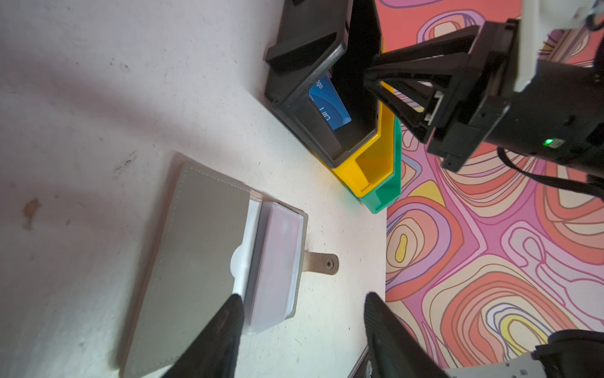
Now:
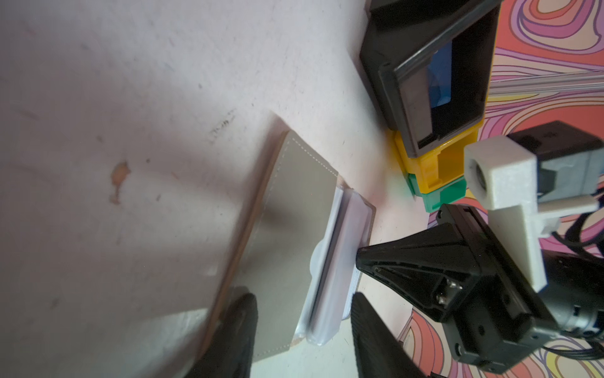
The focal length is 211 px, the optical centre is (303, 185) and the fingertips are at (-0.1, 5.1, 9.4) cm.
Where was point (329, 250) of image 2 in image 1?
[254, 254]
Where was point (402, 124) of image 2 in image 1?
[311, 143]
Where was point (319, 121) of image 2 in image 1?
[227, 150]
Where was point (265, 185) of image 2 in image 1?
[169, 205]
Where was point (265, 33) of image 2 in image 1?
[160, 93]
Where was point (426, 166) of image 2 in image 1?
[349, 173]
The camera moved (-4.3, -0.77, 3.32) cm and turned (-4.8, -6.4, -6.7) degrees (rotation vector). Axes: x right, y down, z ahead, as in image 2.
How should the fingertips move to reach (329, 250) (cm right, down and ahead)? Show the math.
Same point in image 1: (254, 254)
Lens distortion: small
Without the rotation = (254, 254) rotated by (4.8, 6.4, 6.7) degrees = (273, 229)
Parallax in x = 273 - 329 = -56 px
Pixels from centre = 273 - 303 = -30 px
Depth = (focal length · move right - pixels from centre · move ahead) / parallax = (211 · (-4.3) - (-30) · 3.32) / (-56) = (-907.3 - (-99.6)) / (-56) = -807.7 / (-56) = 14.4 cm
Right of the camera ≈ 1.8 cm
Down from the camera ≈ 4.1 cm
From the fingertips = (right, down, depth) - fingertips = (1.8, 4.1, 14.4) - (-0.1, 5.1, 9.4) = (1.9, -1.0, 5.0) cm
Between the fingers? no
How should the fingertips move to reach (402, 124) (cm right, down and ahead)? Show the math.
Same point in image 1: (311, 143)
Lens distortion: small
Without the rotation = (311, 143) rotated by (4.8, 6.4, 6.7) degrees = (341, 126)
Parallax in x = 341 - 402 = -61 px
Pixels from centre = 341 - 303 = 38 px
Depth = (focal length · move right - pixels from centre · move ahead) / parallax = (211 · (-4.3) - 38 · 3.32) / (-61) = (-907.3 - 126.16) / (-61) = -1033.46 / (-61) = 16.9 cm
Right of the camera ≈ 7.9 cm
Down from the camera ≈ -4.6 cm
From the fingertips = (right, down, depth) - fingertips = (7.9, -4.6, 16.9) - (-0.1, 5.1, 9.4) = (8.0, -9.7, 7.5) cm
Between the fingers? no
